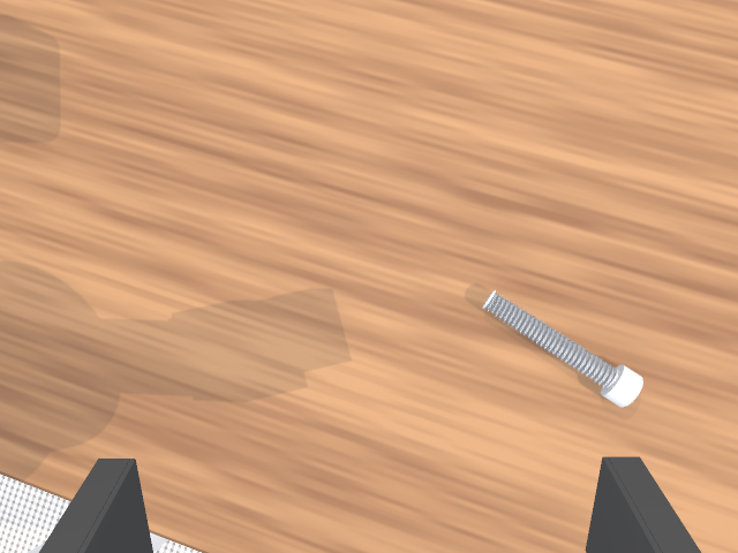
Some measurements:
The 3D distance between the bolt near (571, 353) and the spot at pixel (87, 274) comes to 18.2 cm.
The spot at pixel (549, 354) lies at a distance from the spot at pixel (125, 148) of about 17.8 cm.
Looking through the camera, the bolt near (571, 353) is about 19.7 cm away.
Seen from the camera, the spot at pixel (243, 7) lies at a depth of 23.0 cm.
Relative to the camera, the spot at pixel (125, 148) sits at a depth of 23.1 cm.
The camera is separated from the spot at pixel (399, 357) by 21.2 cm.
